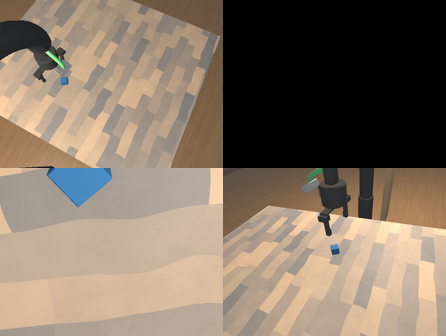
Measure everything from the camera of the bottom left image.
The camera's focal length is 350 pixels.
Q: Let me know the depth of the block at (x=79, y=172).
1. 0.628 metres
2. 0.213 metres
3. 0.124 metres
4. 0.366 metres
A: 2
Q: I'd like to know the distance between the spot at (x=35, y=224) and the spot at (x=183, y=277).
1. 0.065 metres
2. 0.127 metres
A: 2
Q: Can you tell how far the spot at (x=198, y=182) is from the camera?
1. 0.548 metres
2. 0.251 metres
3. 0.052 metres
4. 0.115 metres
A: 2
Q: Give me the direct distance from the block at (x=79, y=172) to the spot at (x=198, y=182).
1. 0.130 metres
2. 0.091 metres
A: 2
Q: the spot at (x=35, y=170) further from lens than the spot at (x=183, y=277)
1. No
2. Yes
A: 1
